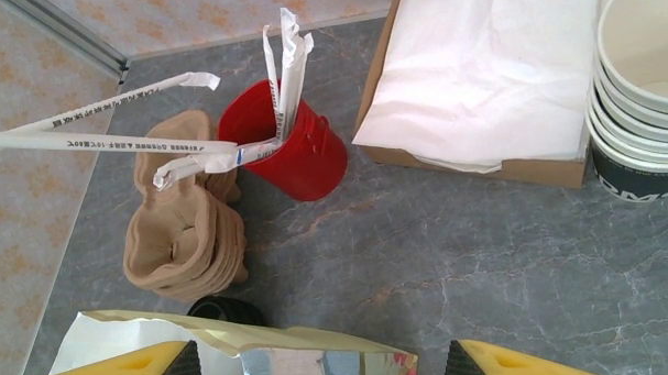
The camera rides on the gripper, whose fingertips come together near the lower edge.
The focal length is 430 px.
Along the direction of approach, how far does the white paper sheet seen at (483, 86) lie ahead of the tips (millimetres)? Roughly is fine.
Around 343 millimetres to go.
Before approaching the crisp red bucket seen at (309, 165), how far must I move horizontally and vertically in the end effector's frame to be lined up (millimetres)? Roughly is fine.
Shift 11 millimetres left and 90 millimetres down.
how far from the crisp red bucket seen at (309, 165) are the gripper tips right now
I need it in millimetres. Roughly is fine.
It's 352 millimetres.
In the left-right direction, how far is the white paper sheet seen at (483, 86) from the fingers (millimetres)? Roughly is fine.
Close to 154 millimetres right.
